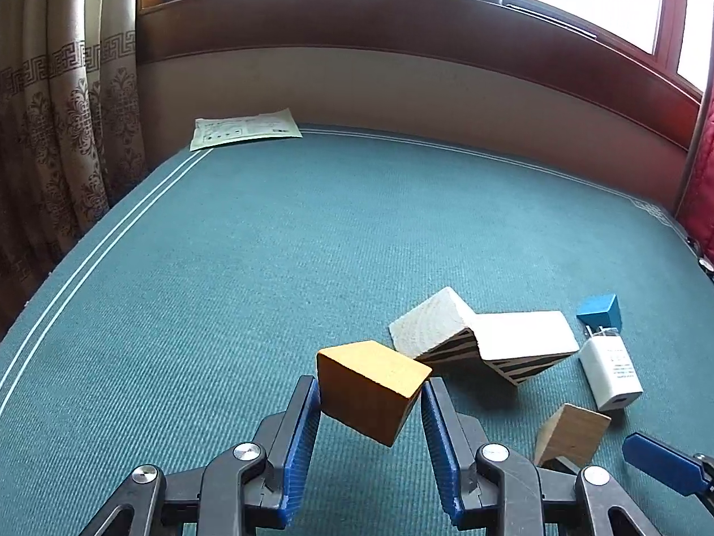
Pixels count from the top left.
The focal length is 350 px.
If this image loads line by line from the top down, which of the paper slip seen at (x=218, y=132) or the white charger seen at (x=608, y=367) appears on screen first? the paper slip
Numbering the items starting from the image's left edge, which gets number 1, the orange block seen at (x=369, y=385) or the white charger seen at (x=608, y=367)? the orange block
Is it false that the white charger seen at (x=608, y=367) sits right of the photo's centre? no
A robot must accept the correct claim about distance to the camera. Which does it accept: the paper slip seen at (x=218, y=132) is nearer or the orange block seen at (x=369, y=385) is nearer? the orange block is nearer
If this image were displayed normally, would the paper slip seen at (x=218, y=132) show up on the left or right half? left
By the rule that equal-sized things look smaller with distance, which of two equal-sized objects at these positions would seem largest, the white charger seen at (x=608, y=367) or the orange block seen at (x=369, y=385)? the orange block
